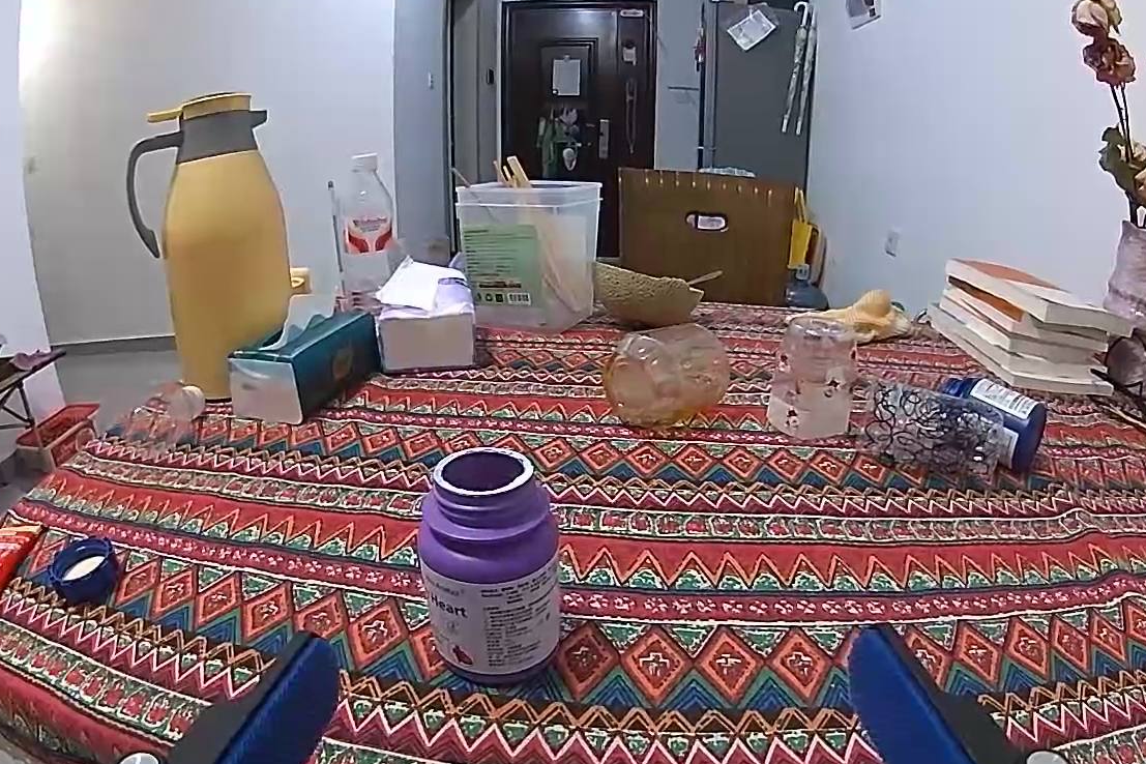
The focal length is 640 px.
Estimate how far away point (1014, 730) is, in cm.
23.8
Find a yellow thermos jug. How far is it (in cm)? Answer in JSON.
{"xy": [231, 281], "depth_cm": 53.5}
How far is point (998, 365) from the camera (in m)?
0.684
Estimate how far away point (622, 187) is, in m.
1.311
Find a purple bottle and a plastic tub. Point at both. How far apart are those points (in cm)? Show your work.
Purple bottle: at (490, 528), depth ≈ 25.1 cm
Plastic tub: at (530, 243), depth ≈ 71.1 cm
Gap in the image plane ≈ 27.7 cm
Depth gap = 71.1 - 25.1 = 46.0 cm
Distance = sqrt(gap in the image plane^2 + depth gap^2) = sqrt(27.7^2 + 46.0^2) = 53.7 cm
